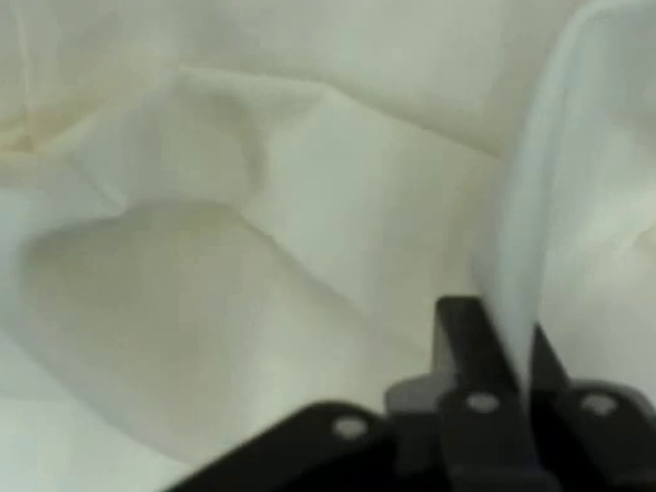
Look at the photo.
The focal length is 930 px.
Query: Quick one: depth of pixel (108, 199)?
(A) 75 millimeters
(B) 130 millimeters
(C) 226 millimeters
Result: C
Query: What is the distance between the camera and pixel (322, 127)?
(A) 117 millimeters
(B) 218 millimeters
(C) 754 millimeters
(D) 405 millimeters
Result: B
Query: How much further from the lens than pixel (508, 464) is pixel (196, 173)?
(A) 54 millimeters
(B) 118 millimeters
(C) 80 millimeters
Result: B
